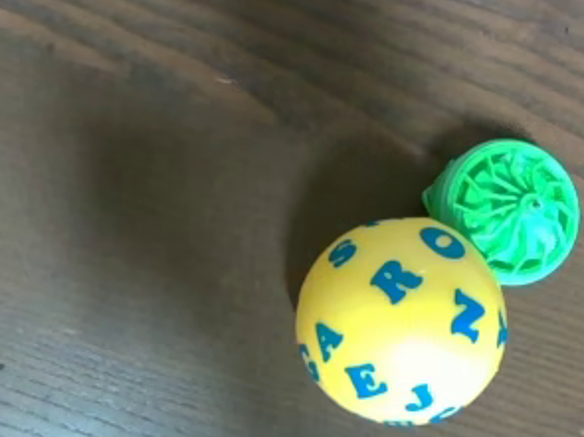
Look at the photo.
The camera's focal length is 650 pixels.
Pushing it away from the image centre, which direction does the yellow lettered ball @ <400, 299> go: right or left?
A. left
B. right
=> B
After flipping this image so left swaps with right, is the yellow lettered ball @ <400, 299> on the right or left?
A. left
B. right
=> A
